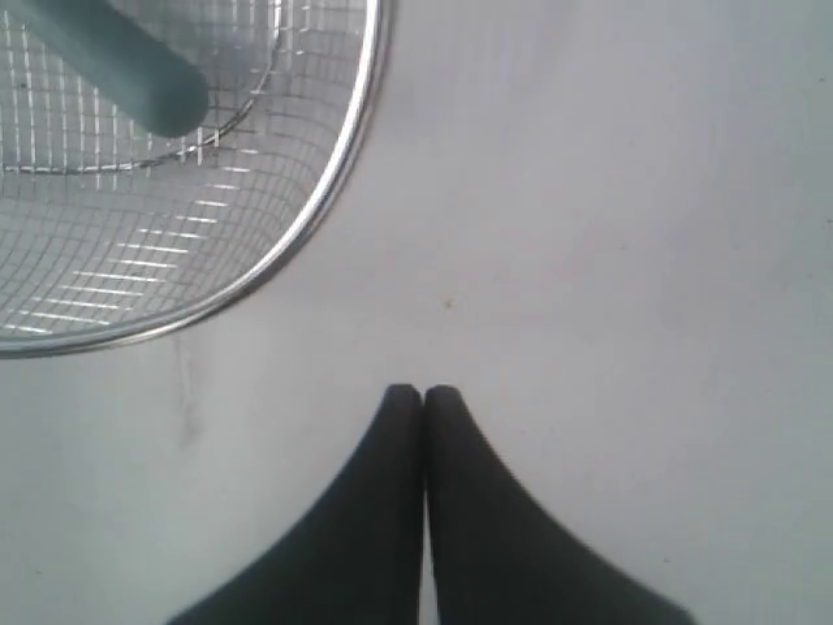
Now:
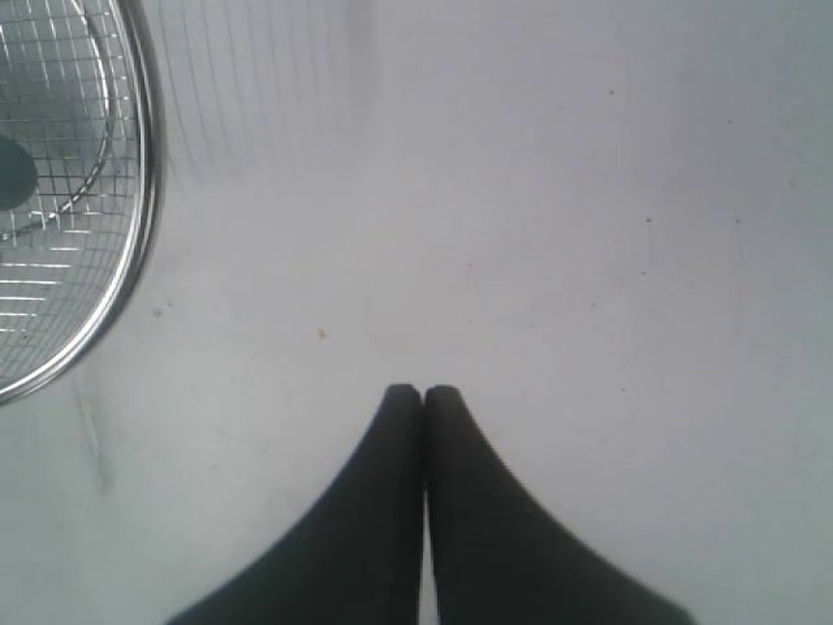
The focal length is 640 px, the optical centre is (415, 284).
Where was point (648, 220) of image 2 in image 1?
[831, 219]
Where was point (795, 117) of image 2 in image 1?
out of view
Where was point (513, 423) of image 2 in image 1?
[640, 417]
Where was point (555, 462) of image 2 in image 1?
[677, 462]
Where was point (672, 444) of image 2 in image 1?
[808, 456]
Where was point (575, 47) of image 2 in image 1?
[787, 26]
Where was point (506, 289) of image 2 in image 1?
[660, 277]
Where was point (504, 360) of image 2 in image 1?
[643, 350]
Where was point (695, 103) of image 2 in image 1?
out of view
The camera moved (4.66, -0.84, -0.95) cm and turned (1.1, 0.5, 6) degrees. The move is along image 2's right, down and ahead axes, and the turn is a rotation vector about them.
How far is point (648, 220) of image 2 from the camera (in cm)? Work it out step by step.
In image 1: (831, 219)
Lens distortion: small
With the camera's turn undone = (831, 219) rotated by (-1.1, -0.5, -6) degrees = (814, 189)
Disparity in x = 814 − 648 = 166 px
Pixels from centre = 814 − 415 = 399 px
Depth = (focal length × move right − pixels from centre × move ahead) ÷ disparity = (640 × 4.66 − 399 × (-0.95)) ÷ 166 = (2982.4 − (-379.05)) ÷ 166 = 3361.45 ÷ 166 = 20.2 cm
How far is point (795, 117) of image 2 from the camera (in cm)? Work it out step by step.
In image 1: out of view, so can't triangulate
Depth by eye ≈ 19.1 cm
